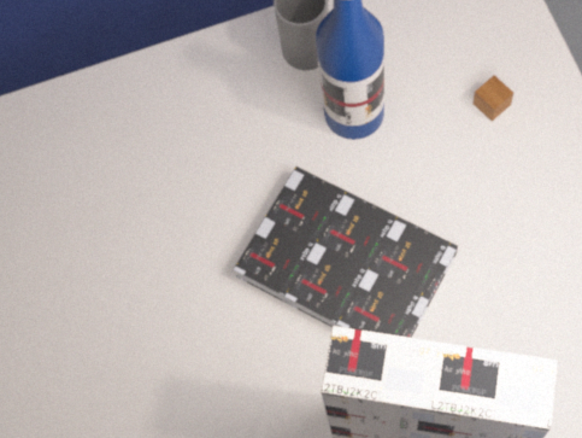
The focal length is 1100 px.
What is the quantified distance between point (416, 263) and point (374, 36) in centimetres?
27.0

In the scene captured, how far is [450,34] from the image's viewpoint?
1409 millimetres

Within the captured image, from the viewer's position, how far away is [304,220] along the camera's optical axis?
1302 mm

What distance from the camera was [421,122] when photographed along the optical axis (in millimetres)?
1367

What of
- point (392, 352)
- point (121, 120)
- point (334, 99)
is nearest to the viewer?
point (392, 352)

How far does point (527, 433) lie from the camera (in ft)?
3.143

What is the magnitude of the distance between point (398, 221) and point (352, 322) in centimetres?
13.4

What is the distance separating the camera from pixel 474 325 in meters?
1.269

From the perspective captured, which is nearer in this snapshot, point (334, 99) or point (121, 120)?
point (334, 99)

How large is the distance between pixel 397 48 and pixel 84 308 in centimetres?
50.9

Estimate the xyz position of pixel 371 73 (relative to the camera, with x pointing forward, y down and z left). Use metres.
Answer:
(1.222, -0.163, -0.090)

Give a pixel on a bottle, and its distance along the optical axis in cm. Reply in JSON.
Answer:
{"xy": [351, 60], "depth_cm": 118.7}

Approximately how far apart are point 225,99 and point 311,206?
0.198m

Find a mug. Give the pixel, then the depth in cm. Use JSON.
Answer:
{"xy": [301, 9], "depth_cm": 138.5}

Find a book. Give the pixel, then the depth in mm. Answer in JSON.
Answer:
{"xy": [345, 258], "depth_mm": 1280}

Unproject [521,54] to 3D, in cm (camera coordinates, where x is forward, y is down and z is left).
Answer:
(139.0, -21.0, -29.4)

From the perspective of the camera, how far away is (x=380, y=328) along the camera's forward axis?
1.247m

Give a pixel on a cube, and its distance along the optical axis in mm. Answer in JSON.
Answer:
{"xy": [493, 98], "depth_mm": 1334}

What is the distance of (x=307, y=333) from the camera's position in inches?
50.46

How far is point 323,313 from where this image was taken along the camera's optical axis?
1.259m
